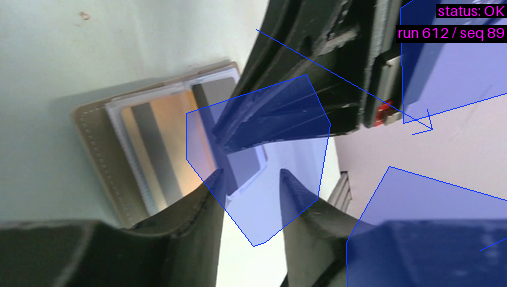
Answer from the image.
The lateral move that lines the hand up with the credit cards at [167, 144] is 0.05 m left.
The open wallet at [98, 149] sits 0.08 m from the gripper's fingertips.
